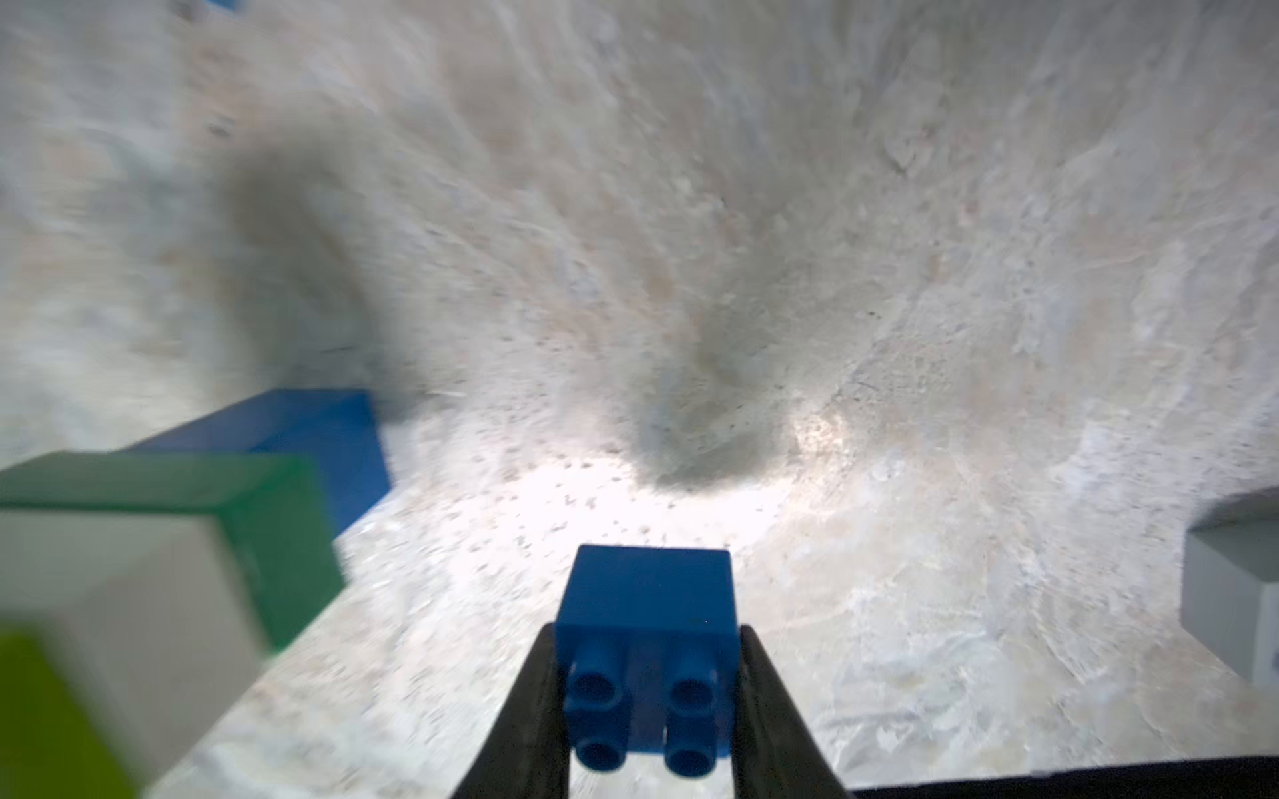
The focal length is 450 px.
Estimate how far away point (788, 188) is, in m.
0.102
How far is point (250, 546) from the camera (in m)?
0.079
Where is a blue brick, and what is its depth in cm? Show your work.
Location: (646, 622)
Edge pixels: (557, 657), (737, 664)
Span in pixels = √((737 − 557)² + (664 − 657)²) = 180 px
Physical span ≈ 3.1 cm
Distance = focal length × physical span / span in pixels = 450 × 3.1 / 180 = 7.8 cm
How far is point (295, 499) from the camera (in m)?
0.088
